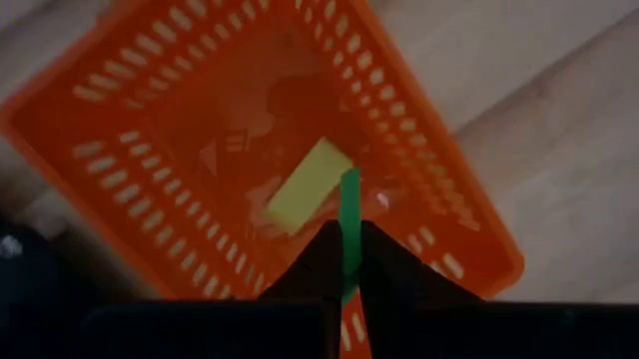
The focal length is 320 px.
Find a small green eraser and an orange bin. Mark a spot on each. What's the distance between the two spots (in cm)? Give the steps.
Small green eraser: pixel (303, 193), depth ≈ 15.2 cm
Orange bin: pixel (167, 125), depth ≈ 15.1 cm
Gap across the image ≈ 7.1 cm
Depth gap = 15.2 − 15.1 = 0.1 cm
Distance = √(gap across the image² + depth gap²) = √(7.1² + 0.1²) = 7.1 cm
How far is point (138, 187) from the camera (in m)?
0.126
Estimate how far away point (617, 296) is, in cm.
19.3
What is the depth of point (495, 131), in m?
0.164
